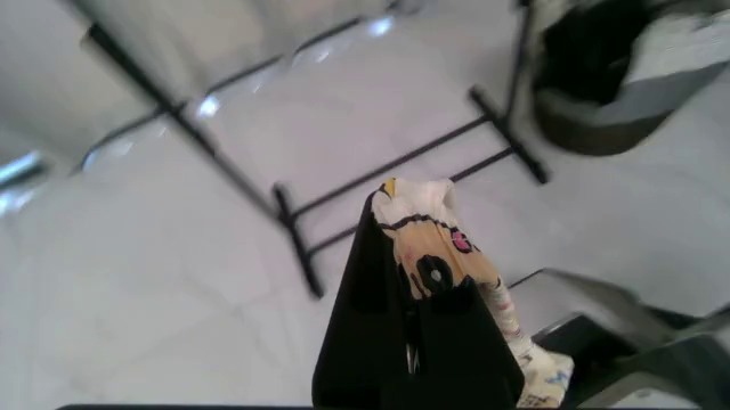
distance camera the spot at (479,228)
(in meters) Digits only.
1.028
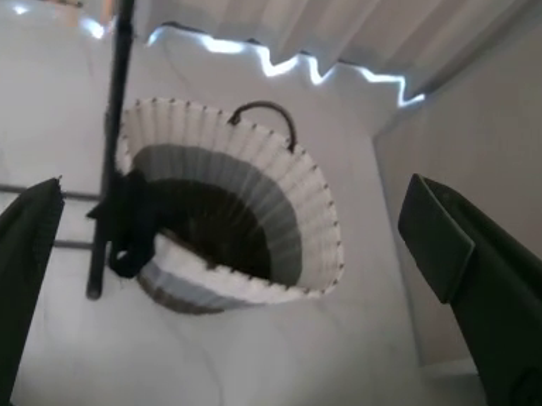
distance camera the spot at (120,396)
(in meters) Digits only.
1.055
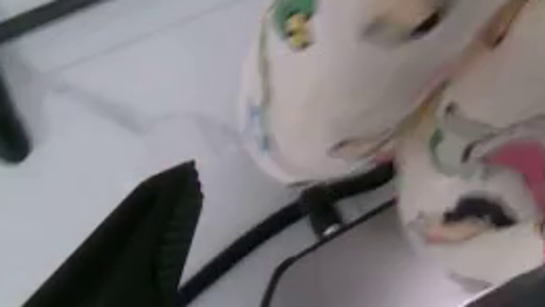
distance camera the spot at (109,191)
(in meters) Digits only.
0.778
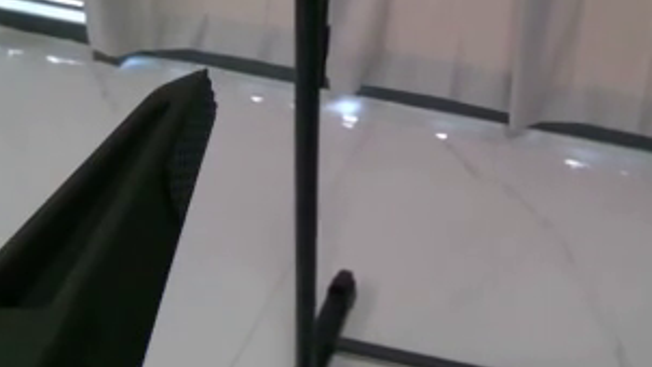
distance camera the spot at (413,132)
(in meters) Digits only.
1.470
